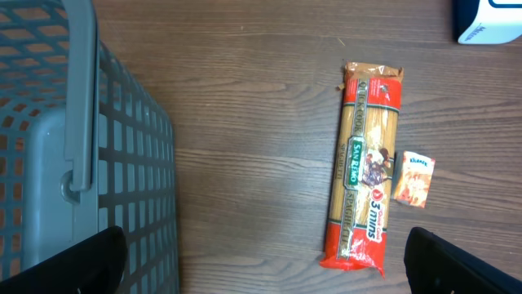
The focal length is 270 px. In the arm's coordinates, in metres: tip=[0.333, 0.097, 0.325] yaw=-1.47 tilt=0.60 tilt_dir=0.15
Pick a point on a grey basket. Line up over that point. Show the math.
Grey basket: pixel (87, 135)
Spot straight below the gripper: (268, 198)
Offset right in the picture ≈ -0.112 m
Offset up in the picture ≈ 0.049 m
Picture right, in the arm's axes = (cos(yaw), sin(yaw)) = (cos(-1.47), sin(-1.47)) = (0.101, -0.995)
Picture up, in the arm's axes = (-sin(yaw), cos(yaw)) = (0.995, 0.101)
Move = offset right · picture right + offset up · picture up = -0.112 · (0.101, -0.995) + 0.049 · (0.995, 0.101) = (0.037, 0.116) m
Goal = tip + move = (0.333, 0.097) + (0.037, 0.116) = (0.370, 0.213) m
Distance to move = √(0.037² + 0.116²) = 0.122 m
Lined up before moving (within 0.02 m)? 0.122 ≥ 0.02, so no
